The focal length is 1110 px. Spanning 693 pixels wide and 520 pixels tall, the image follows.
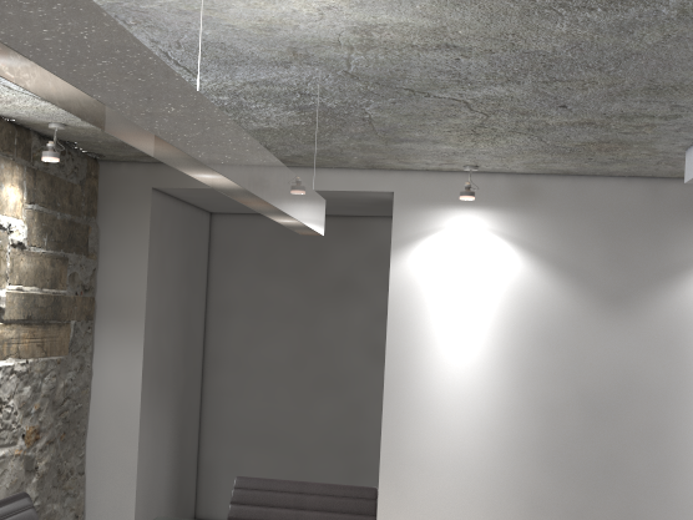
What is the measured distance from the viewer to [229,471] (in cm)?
713

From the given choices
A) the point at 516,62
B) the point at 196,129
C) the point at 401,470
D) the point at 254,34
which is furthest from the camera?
the point at 401,470

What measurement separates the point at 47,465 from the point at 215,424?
2.03m

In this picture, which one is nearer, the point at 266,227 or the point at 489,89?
the point at 489,89

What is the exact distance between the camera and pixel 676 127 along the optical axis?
167 inches

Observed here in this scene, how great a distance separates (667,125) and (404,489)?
2.39 meters

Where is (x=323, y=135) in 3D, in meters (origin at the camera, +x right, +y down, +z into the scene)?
(-0.10, -0.53, 4.77)

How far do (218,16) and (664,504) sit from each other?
3.70m

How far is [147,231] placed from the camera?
588 centimetres

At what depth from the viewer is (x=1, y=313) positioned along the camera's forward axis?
4687 millimetres

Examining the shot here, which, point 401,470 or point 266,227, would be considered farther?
point 266,227

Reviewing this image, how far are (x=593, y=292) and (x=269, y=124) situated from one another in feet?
6.60

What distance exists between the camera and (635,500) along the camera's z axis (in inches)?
218

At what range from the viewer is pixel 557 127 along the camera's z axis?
4.35 m

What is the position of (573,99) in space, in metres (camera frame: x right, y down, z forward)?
(0.76, -0.54, 3.80)

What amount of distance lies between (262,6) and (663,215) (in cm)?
332

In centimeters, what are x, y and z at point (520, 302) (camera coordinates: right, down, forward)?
(88, 22, 564)

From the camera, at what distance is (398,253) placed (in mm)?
5724

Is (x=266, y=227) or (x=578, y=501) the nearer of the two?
(x=578, y=501)

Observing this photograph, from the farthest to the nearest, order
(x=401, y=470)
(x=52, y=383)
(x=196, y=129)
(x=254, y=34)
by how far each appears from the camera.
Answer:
(x=401, y=470)
(x=52, y=383)
(x=254, y=34)
(x=196, y=129)

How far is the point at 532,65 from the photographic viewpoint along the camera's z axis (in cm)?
334

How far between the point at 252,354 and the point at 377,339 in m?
0.82

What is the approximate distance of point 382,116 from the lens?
167 inches
